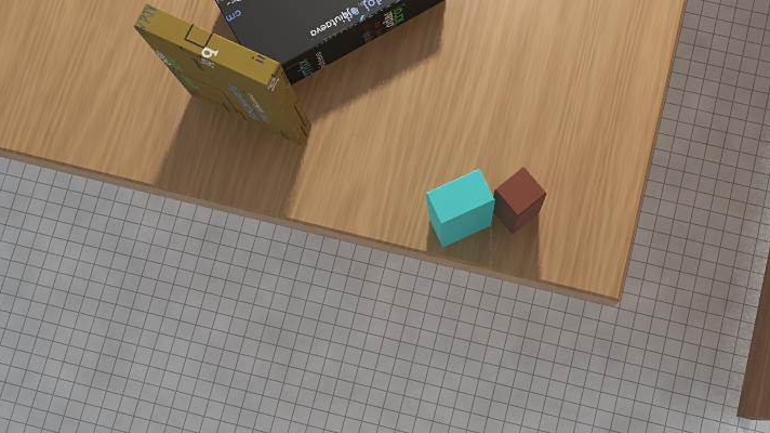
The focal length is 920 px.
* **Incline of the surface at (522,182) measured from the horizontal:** 0°
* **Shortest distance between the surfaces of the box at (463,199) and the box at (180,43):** 102 millimetres
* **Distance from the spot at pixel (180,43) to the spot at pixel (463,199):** 185 millimetres
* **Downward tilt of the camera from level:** 77°
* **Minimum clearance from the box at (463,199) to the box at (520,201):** 5 millimetres
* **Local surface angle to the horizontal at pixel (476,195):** 0°
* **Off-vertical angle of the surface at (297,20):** 90°
